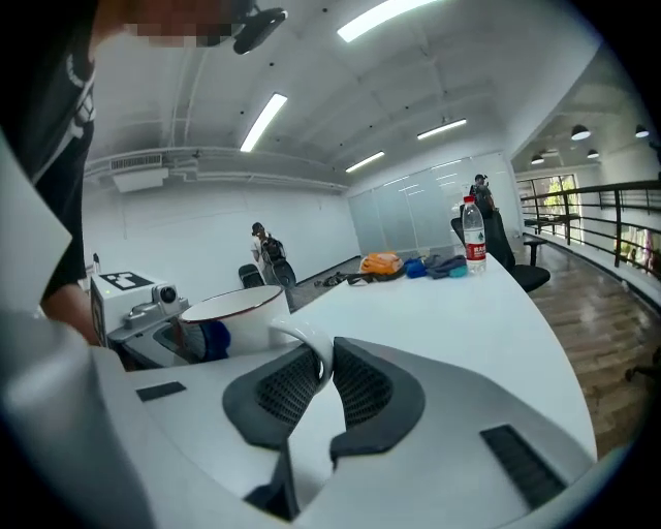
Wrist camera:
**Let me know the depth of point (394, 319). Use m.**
Approximately 0.324 m.

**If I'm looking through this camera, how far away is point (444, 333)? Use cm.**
Looks like 22.6 cm.

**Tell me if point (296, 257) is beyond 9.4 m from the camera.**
No

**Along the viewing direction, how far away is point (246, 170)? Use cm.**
Roughly 309.7 cm from the viewpoint.

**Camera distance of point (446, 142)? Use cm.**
About 324.8 cm.

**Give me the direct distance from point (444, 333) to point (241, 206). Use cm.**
415.0 cm or so.

